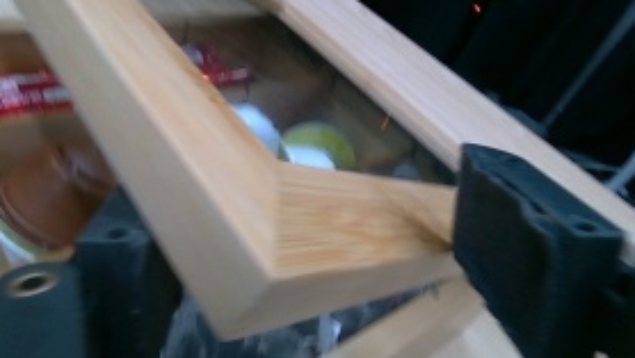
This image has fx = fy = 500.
- Which is the far one, the spot at <535, 58> or the spot at <526, 142>? Reply in plain English.
- Between the spot at <535, 58> and the spot at <526, 142>, the greater distance from the camera belongs to the spot at <535, 58>.
- Find a brown round capsule and give the pixel.
- <42, 199>
- distance camera the spot at <378, 311>
Reply in plain English.
- In camera coordinates, the spot at <378, 311> has a depth of 18.6 centimetres.
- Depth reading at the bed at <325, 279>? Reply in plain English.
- I don't see a bed.
